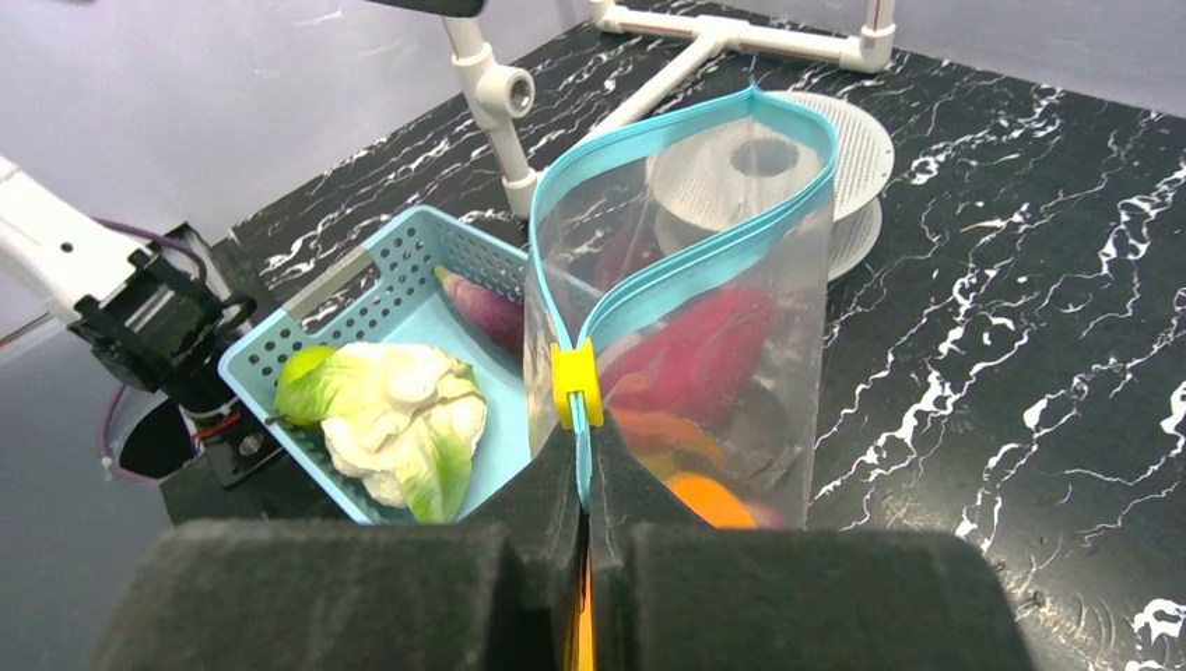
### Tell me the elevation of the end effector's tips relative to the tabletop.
about 25.6cm

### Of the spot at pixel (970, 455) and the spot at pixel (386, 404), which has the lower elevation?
the spot at pixel (970, 455)

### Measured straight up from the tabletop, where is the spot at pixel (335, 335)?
about 3.9cm

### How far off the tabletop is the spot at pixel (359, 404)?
about 9.2cm

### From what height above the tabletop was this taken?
about 38.0cm

